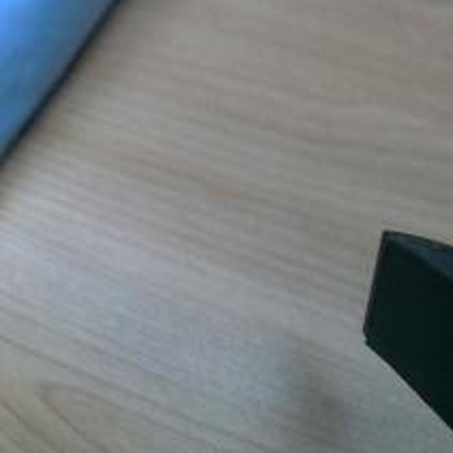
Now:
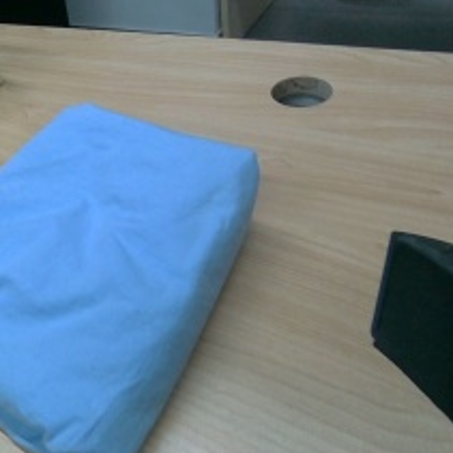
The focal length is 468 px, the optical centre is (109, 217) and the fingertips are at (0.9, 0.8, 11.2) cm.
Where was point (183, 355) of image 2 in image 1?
[63, 45]
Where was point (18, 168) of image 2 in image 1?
out of view
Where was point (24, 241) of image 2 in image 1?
out of view
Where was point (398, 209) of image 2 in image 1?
out of view
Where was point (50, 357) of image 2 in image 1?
out of view
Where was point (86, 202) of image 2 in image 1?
out of view
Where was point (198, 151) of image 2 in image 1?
out of view
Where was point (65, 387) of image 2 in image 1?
out of view
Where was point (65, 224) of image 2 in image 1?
out of view
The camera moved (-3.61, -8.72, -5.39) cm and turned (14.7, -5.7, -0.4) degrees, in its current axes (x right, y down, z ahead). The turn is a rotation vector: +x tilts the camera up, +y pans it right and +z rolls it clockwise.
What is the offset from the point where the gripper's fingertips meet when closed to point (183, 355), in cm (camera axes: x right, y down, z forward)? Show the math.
Same point in image 1: (63, 45)
Lens distortion: small
Corrected for the turn = (63, 45) rotated by (-14.7, 5.7, 0.4) degrees = (112, 173)
Parallax in y = 173 - 355 = -182 px
Pixels from centre = 173 - 217 = -44 px
Depth = (focal length * move down - pixels from centre * move ahead) / parallax = (468 * (-8.72) - (-44) * (-5.39)) / (-182) = (-4080.96 - 237.16) / (-182) = -4318.12 / (-182) = 23.7 cm
Right of the camera = (x - centre x) * depth / focal length = (183 - 109) * 23.7 / 468 = 3.7 cm
Down from the camera = (y - centre y) * depth / focal length = (355 - 217) * 23.7 / 468 = 7.0 cm
From the fingertips = (right, down, depth) - fingertips = (3.7, 7.0, 23.7) - (0.9, 0.8, 11.2) = (2.8, 6.2, 12.5) cm
Is that point where the fingertips would close? no
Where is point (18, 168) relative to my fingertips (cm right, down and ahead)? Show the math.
Same point in image 1: out of view, so can't triangulate
Depth: about 33.6 cm
Right of the camera = (x - centre x) * depth / focal length = (18 - 109) * 33.6 / 468 = -6.5 cm
Down from the camera = (y - centre y) * depth / focal length = (168 - 217) * 33.6 / 468 = -3.5 cm
From the fingertips = (right, down, depth) - fingertips = (-6.5, -3.5, 33.6) - (0.9, 0.8, 11.2) = (-7.4, -4.3, 22.4) cm
Is that point where the fingertips would close? no
